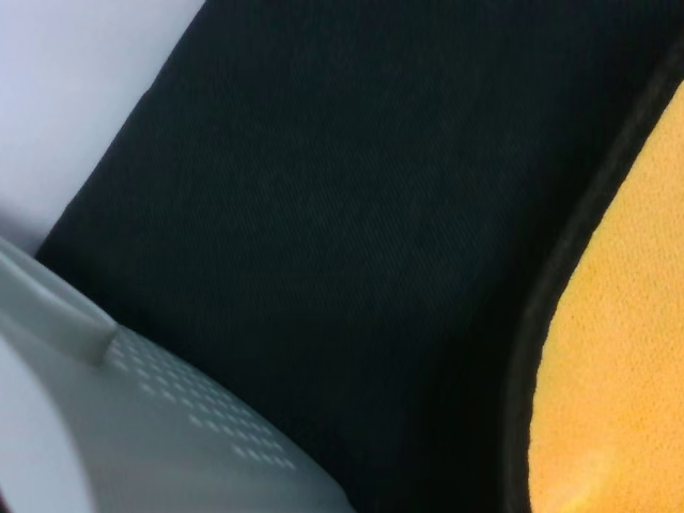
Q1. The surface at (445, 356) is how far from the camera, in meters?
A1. 0.236 m or so.

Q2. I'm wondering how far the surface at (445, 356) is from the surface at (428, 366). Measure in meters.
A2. Around 0.007 m.

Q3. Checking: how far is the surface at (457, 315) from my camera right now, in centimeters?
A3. 23.7 cm from the camera.

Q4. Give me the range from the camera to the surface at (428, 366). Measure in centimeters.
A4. I'd estimate 23.6 cm.

